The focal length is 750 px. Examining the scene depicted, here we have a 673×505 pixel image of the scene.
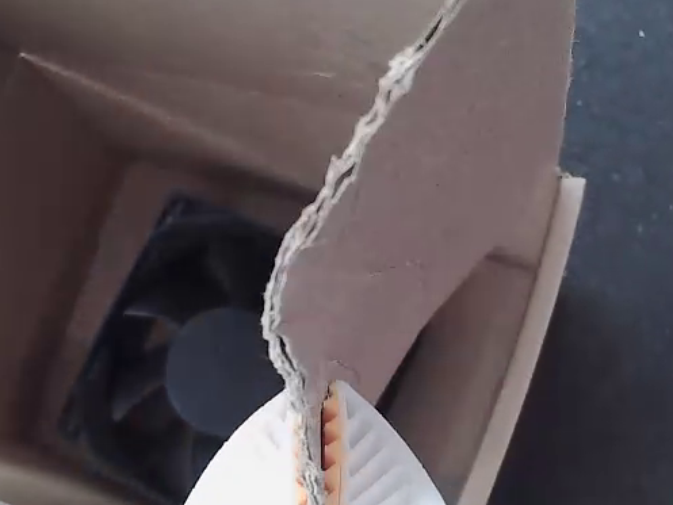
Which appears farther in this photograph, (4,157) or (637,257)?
(637,257)

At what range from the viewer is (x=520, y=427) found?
0.24 metres

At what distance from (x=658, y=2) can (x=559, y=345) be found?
149 millimetres

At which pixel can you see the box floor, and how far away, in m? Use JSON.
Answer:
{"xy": [152, 191], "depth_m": 0.279}

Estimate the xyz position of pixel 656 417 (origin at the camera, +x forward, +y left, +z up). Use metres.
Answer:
(0.229, -0.111, -0.055)

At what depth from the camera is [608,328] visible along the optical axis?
0.787ft

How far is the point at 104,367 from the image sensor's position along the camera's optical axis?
0.25m

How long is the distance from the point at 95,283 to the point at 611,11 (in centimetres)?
23.2

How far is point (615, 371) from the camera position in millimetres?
236

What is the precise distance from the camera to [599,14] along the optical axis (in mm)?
266

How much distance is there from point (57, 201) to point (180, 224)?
4.7 cm

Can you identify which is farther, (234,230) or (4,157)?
(234,230)

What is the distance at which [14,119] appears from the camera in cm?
21.4

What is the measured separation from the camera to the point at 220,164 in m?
0.25

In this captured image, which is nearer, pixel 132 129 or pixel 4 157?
pixel 4 157

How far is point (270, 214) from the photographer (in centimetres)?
26.9

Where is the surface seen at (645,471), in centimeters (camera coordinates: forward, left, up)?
(22.5, -10.7, -7.4)

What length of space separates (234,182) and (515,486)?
14.5 cm
